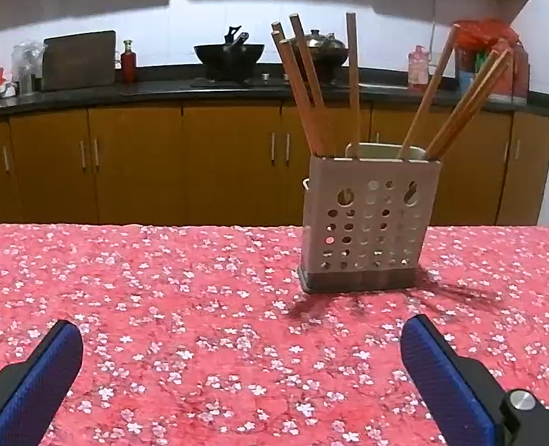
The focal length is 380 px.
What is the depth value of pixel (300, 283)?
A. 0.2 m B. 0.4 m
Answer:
B. 0.4 m
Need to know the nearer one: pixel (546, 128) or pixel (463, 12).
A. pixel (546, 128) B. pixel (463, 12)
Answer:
A. pixel (546, 128)
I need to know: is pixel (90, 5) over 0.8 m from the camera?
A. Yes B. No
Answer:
A. Yes
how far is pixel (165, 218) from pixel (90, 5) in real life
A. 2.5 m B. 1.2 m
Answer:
B. 1.2 m
